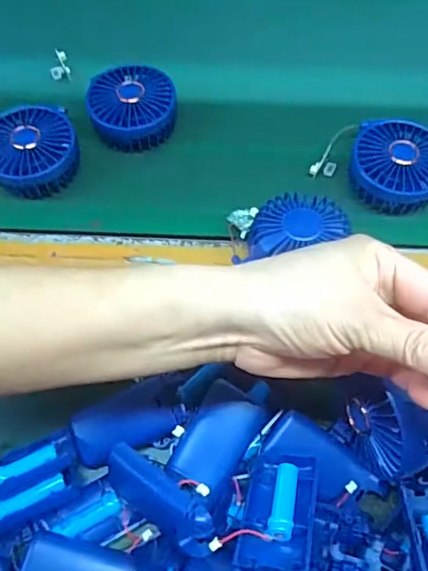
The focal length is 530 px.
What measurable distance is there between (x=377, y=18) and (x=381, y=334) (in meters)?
0.572

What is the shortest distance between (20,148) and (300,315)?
1.167 feet

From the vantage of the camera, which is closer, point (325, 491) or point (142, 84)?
point (325, 491)

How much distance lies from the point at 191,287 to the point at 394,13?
0.584 metres

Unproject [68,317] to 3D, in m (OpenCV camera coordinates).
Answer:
(-0.073, 0.016, 0.267)

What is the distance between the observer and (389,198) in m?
0.477

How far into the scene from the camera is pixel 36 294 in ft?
0.883

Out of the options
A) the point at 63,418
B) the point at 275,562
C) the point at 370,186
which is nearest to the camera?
the point at 275,562

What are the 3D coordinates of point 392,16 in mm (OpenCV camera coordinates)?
(222, -334, 667)

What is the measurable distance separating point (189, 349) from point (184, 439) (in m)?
0.136

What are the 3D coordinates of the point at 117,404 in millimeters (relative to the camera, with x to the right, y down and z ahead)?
(-74, 90, 404)

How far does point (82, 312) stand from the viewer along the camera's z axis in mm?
265

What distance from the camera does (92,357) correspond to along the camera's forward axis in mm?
273

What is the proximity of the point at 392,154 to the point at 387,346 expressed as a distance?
29.6cm

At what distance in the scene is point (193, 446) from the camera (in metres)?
0.375

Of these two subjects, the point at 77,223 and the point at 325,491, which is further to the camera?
the point at 77,223

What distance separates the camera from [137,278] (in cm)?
25.7

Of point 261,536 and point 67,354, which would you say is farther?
point 261,536

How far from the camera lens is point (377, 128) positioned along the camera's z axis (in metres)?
0.501

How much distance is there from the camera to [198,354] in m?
0.268

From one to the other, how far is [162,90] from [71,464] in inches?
13.70

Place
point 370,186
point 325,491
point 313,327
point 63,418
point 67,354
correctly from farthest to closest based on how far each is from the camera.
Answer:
point 370,186 → point 63,418 → point 325,491 → point 67,354 → point 313,327

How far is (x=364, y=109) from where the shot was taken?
0.734 m
